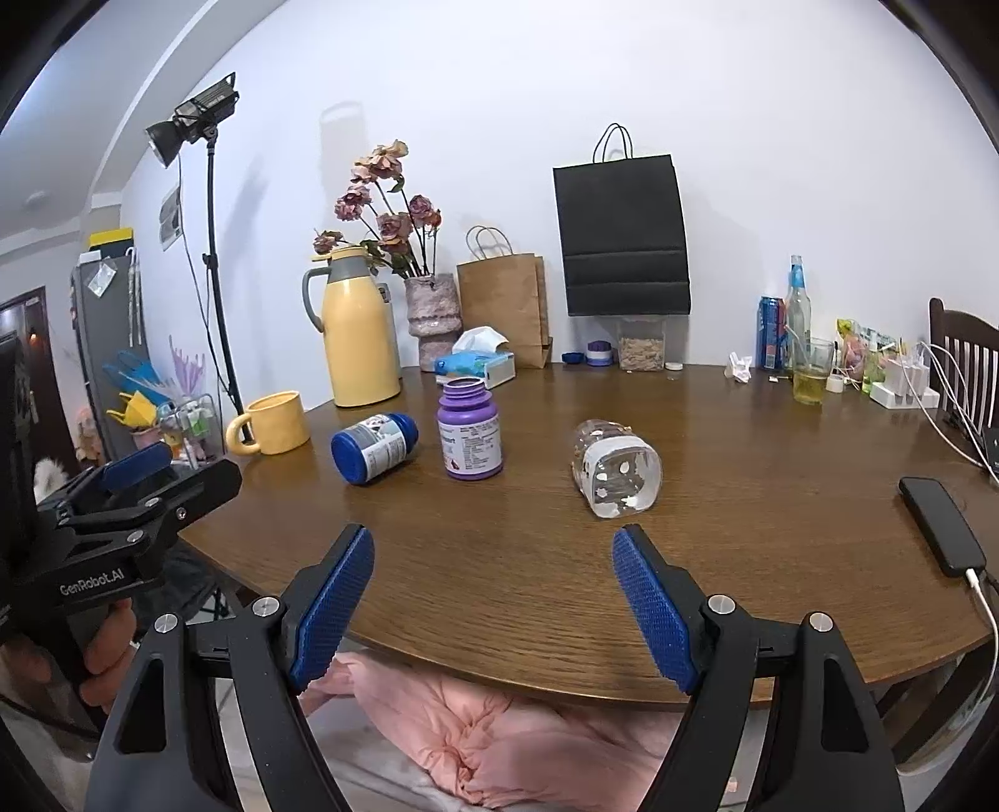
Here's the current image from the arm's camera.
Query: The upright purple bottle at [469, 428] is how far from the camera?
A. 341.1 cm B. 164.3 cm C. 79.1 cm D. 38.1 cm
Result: D
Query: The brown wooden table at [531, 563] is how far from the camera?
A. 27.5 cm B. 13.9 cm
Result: A
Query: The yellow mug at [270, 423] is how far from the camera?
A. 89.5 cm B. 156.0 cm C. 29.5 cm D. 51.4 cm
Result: D
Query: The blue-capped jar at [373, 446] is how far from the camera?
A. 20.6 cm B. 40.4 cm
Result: B
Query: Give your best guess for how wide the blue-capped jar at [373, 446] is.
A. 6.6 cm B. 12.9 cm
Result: A
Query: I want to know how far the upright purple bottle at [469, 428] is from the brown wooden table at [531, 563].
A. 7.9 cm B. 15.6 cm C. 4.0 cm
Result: B
